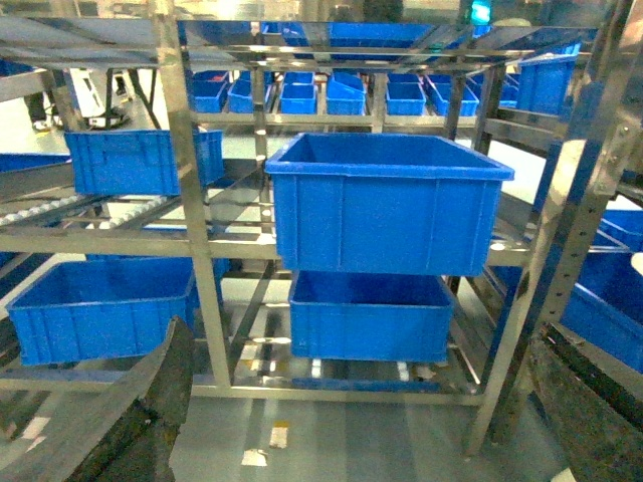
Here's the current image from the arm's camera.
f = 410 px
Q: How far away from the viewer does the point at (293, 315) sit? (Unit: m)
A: Roughly 1.050 m from the viewpoint.
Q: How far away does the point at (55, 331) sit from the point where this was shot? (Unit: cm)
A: Approximately 99.8 cm.
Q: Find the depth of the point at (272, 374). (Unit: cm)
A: Roughly 135.8 cm from the viewpoint.
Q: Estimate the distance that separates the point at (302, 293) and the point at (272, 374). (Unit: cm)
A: About 35.2 cm.
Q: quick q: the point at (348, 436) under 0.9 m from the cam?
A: No.
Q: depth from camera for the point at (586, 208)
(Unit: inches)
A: Approximately 30.5 in.
